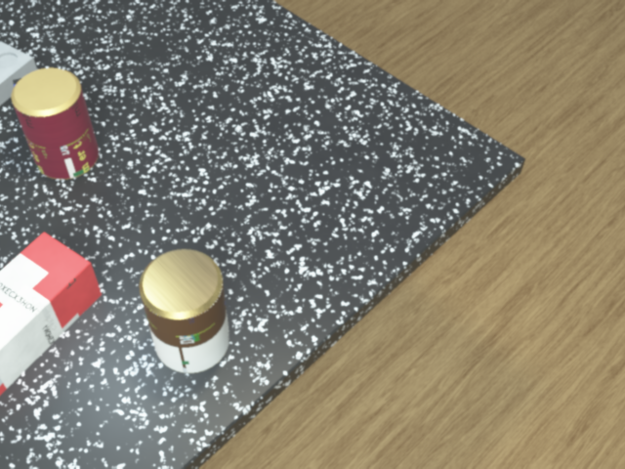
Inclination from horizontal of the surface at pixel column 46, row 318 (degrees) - 90°
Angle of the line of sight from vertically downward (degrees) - 37°
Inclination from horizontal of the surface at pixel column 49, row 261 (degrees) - 0°
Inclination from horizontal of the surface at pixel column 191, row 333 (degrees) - 90°
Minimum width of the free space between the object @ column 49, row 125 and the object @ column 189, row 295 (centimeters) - 22.2 centimetres
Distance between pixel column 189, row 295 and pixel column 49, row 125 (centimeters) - 28.2 centimetres
